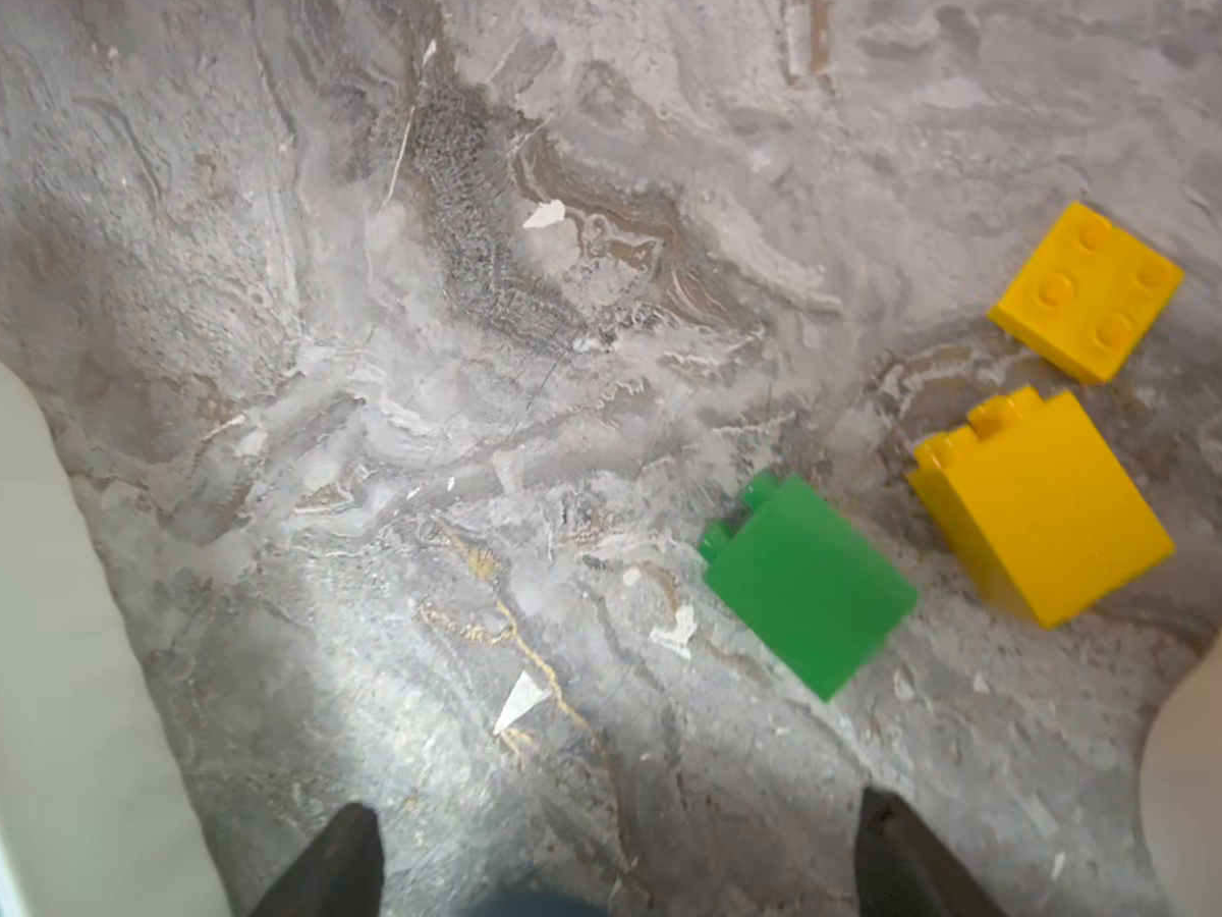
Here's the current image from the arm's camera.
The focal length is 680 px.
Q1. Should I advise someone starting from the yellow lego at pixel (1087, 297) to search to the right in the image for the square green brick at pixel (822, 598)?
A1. no

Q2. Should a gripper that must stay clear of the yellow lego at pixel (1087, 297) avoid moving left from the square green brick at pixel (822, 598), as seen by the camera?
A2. no

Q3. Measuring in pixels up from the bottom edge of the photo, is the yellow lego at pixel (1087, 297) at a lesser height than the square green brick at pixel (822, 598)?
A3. no

